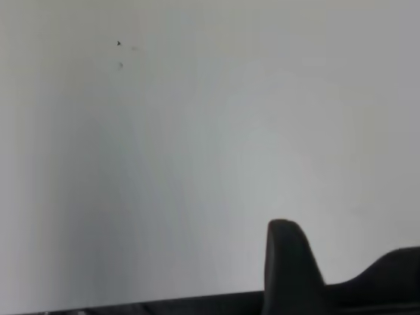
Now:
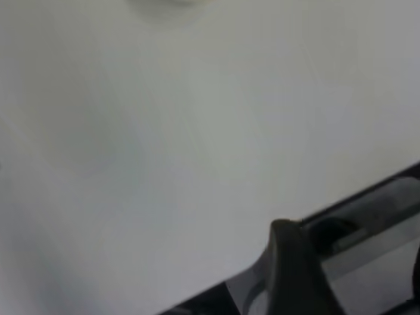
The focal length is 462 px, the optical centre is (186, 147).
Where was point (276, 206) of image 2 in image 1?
[401, 207]
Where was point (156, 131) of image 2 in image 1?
[293, 70]
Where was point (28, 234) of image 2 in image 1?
[116, 125]
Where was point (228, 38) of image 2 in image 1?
[408, 4]
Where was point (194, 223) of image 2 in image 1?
[297, 188]
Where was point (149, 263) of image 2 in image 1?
[230, 213]
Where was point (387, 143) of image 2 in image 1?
out of view
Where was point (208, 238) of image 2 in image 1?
[307, 212]
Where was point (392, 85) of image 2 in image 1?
out of view
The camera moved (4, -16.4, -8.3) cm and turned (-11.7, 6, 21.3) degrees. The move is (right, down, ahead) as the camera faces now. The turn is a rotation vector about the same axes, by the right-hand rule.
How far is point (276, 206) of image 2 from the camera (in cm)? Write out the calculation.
Same point in image 1: (401, 207)
Lens distortion: small
Without the rotation = (401, 207) rotated by (11.7, -6, -21.3) degrees = (337, 43)
Parallax in y = 43 − 206 = -163 px
Pixels from centre = 43 − 147 = -104 px
Depth = (focal length × move down − pixels from centre × move ahead) / parallax = (462 × (-16.4) − (-104) × (-8.3)) / (-163) = (-7576.8 − 863.2) / (-163) = -8440 / (-163) = 51.8 cm
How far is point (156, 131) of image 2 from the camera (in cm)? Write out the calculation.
Same point in image 1: (293, 70)
Lens distortion: small
Without the rotation = (293, 70) rotated by (11.7, -6, -21.3) degrees = (195, -55)
Parallax in y = -55 − 131 = -186 px
Pixels from centre = -55 − 147 = -202 px
Depth = (focal length × move down − pixels from centre × move ahead) / parallax = (462 × (-16.4) − (-202) × (-8.3)) / (-186) = (-7576.8 − 1676.6) / (-186) = -9253.4 / (-186) = 49.7 cm
